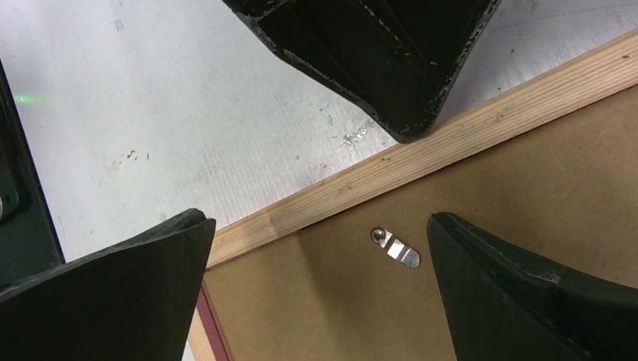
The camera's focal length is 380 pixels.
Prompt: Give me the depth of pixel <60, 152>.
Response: 28.5 cm

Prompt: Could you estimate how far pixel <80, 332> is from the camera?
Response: 7.4 cm

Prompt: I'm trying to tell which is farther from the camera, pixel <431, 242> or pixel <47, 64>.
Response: Pixel <47, 64>

